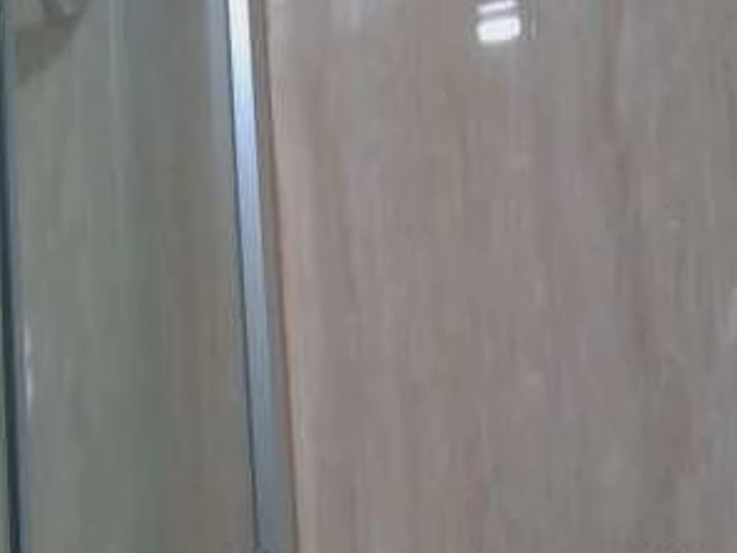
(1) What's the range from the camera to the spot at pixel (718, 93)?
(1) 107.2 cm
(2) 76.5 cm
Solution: 2
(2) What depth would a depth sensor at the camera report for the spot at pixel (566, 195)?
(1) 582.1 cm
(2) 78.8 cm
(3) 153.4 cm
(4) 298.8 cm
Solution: 2
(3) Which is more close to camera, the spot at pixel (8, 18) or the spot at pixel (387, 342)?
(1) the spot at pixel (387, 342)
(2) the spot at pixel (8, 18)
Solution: 2
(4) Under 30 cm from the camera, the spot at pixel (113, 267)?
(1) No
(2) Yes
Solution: 1
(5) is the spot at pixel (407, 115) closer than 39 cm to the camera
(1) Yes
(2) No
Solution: 2
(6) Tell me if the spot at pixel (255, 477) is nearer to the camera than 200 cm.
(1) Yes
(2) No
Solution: 1
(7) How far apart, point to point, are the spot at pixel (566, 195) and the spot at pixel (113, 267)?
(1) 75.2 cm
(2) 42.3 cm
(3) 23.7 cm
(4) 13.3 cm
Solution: 2
